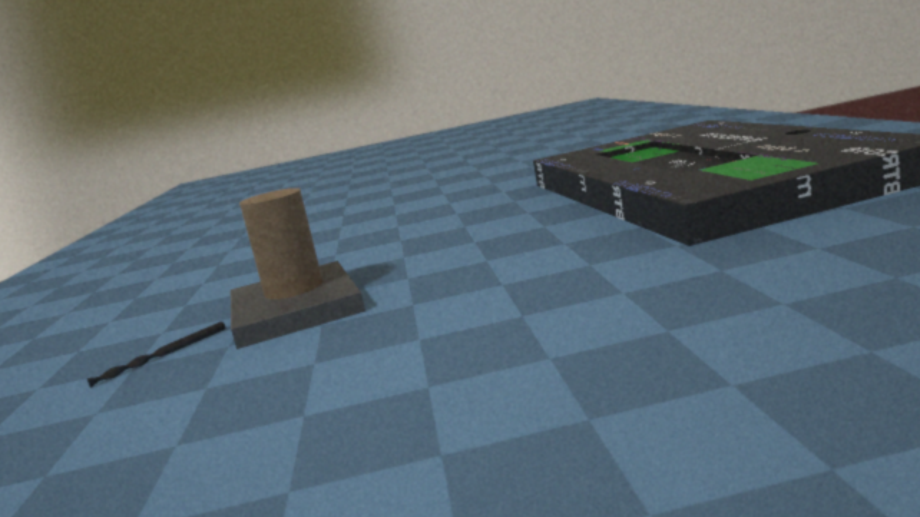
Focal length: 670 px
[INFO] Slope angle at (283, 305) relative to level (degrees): 2°
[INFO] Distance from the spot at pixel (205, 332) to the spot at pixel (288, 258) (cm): 5 centimeters
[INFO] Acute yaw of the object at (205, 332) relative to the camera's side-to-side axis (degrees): 46°
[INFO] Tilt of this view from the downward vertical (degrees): 74°
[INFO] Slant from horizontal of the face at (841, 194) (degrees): 90°
